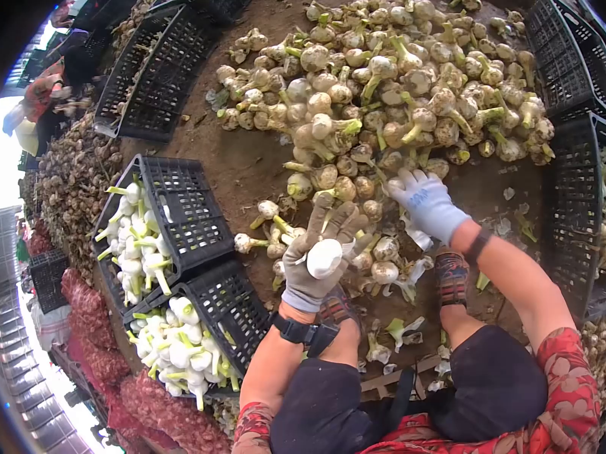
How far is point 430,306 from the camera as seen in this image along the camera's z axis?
48.9 cm

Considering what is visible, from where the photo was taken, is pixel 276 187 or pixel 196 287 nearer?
pixel 196 287

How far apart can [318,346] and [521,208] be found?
22.40 inches

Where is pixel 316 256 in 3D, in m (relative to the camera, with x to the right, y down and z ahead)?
(0.019, 0.041, 0.320)

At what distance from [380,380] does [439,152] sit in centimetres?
62.1

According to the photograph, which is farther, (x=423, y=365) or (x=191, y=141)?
(x=191, y=141)

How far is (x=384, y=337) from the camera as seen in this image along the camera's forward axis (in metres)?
0.539

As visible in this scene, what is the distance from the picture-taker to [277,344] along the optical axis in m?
0.322

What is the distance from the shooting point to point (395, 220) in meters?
0.494

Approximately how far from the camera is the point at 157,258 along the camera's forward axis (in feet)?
1.422

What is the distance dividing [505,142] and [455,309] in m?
0.391

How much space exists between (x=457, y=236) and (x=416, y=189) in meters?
0.110

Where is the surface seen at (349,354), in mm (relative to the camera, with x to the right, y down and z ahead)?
(85, 241, 390)

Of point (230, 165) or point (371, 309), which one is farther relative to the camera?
point (230, 165)

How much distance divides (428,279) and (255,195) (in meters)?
0.479

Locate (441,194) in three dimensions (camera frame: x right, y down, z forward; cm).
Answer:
(23.4, -6.0, 34.8)

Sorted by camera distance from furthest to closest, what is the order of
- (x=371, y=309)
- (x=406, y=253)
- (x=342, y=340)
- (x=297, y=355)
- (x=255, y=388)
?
(x=371, y=309)
(x=406, y=253)
(x=342, y=340)
(x=297, y=355)
(x=255, y=388)

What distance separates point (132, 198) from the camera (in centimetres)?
44.0

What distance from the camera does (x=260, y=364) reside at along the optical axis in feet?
1.022

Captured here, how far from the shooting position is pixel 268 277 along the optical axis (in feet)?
2.039

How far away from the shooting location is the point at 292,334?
33.1 centimetres

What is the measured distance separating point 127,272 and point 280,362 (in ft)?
1.494

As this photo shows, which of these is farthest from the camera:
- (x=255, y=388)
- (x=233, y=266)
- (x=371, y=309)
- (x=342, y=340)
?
(x=233, y=266)
